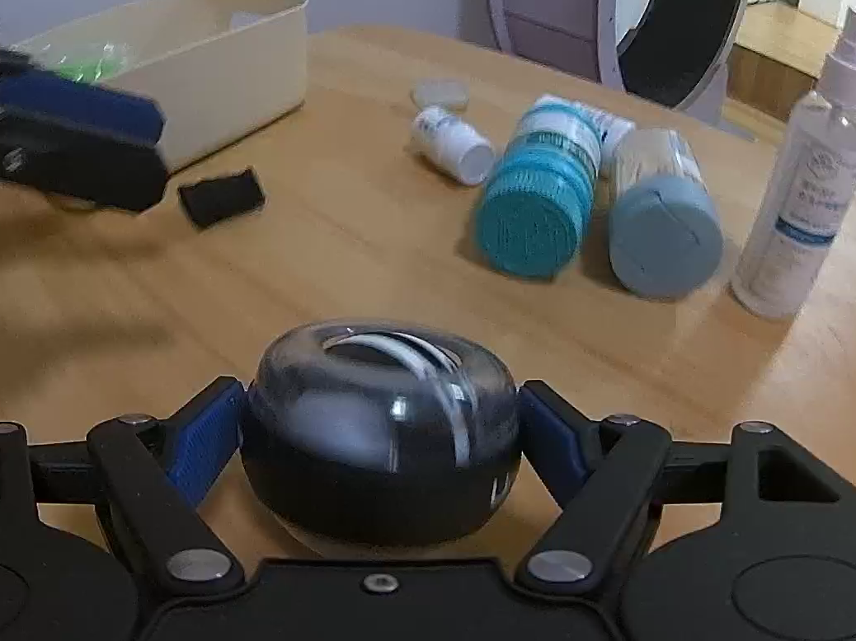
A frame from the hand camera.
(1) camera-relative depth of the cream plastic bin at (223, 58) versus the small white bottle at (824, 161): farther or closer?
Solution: Farther.
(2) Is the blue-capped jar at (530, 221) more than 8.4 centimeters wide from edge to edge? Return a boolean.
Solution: False
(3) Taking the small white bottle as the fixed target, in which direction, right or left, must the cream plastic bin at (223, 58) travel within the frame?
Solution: Right.
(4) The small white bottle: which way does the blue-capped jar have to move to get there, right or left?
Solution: Right.
